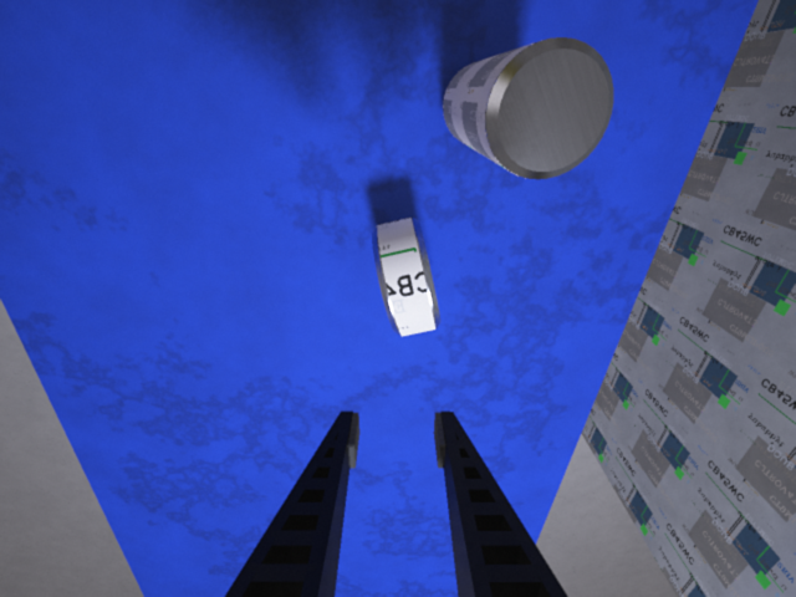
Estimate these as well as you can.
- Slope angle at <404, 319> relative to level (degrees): 15
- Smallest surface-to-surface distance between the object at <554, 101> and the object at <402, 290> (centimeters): 5.9
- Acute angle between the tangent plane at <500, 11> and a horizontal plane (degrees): 0
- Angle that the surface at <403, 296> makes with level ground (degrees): 9
